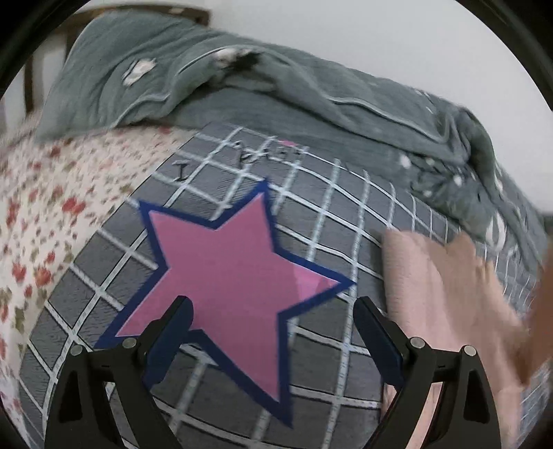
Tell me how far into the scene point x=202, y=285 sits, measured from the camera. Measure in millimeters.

133

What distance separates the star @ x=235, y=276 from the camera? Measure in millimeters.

144

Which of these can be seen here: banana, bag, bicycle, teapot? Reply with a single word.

Bag

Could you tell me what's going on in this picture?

A gripper with two black fingers is reaching over what looks like a bed with a dark plaid cover. A pink, blue-edged shape with pointed arms lies on the cover, next to a brown paper bag on the right. Rumpled grey-green fabric is bunched up behind them, and a floral-patterned fabric shows on the left.

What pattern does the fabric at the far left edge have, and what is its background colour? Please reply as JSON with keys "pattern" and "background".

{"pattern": "floral", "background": "cream"}

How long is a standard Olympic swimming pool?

50 metres

